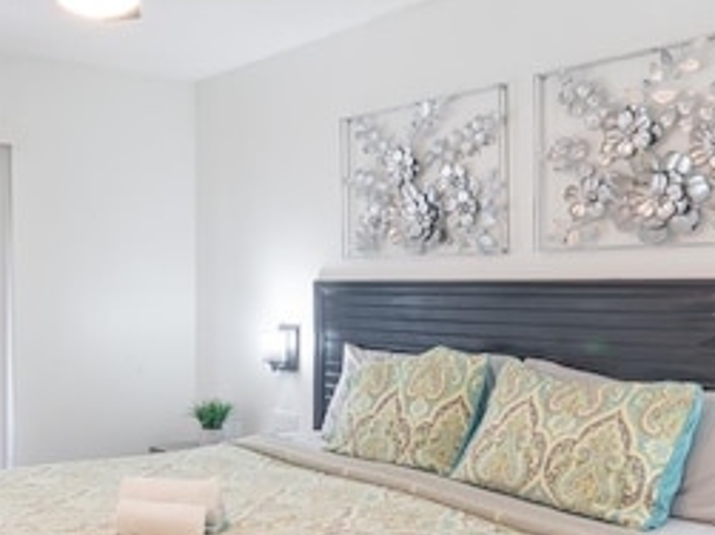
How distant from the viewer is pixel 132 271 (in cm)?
451

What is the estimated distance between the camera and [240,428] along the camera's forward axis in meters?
4.48

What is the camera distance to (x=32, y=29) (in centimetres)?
365

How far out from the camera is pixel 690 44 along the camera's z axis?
2.97 meters

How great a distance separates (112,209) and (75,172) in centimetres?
29

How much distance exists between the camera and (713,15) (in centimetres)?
294

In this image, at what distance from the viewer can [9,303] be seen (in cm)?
395

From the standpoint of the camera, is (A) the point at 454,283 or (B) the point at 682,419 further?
(A) the point at 454,283

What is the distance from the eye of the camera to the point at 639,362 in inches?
118

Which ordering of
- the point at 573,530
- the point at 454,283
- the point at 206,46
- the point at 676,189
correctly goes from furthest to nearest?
1. the point at 206,46
2. the point at 454,283
3. the point at 676,189
4. the point at 573,530

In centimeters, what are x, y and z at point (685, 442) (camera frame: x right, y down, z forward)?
(85, 48, 254)

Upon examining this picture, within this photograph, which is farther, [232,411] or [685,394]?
[232,411]

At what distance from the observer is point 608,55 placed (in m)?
3.16

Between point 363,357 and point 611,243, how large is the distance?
97cm

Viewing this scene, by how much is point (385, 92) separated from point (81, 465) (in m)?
2.04

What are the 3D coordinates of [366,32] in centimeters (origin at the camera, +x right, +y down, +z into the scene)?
(1, -103, 394)

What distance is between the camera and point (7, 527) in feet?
6.90

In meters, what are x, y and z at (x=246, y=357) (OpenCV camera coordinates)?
(-0.60, 0.47, 4.48)

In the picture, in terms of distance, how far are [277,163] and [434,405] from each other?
177 centimetres

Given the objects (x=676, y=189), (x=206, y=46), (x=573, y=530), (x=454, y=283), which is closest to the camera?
(x=573, y=530)

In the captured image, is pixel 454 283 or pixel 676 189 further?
pixel 454 283

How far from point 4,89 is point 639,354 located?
3.02 m

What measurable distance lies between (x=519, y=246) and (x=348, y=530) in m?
1.47
